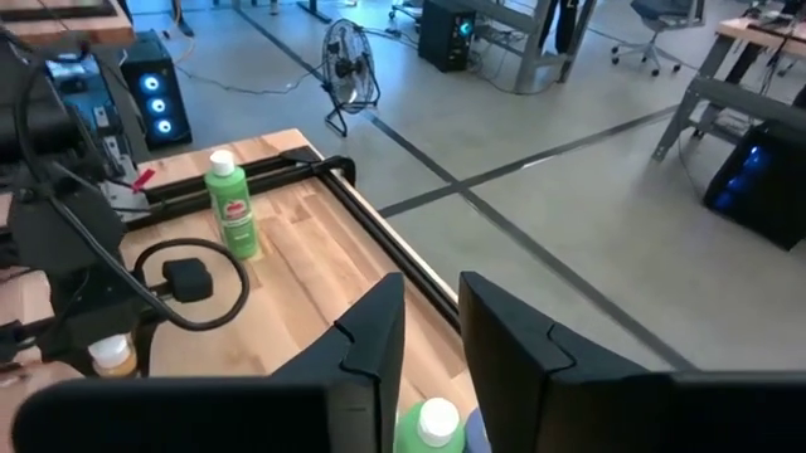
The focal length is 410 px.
(1) Fingertips: closer than 400 mm to the white cap @ (437, 425)?
A) No
B) Yes
Solution: B)
